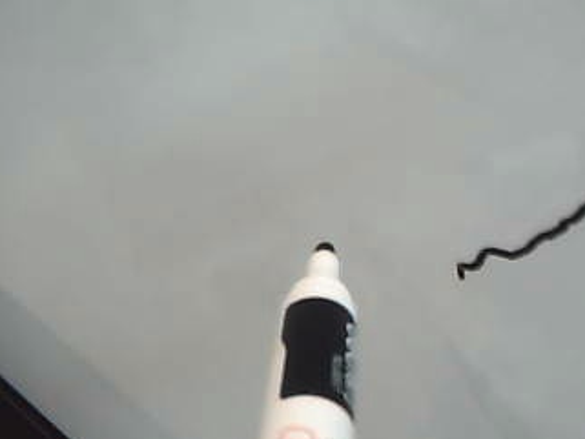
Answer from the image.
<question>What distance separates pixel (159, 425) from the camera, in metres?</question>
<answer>0.327</answer>
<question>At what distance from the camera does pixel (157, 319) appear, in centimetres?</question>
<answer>30.2</answer>
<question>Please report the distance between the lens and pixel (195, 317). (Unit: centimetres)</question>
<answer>28.4</answer>
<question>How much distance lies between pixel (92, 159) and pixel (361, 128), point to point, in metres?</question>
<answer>0.126</answer>
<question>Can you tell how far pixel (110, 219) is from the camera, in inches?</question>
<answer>11.9</answer>
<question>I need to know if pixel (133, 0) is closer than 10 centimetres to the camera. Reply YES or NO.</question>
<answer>NO</answer>
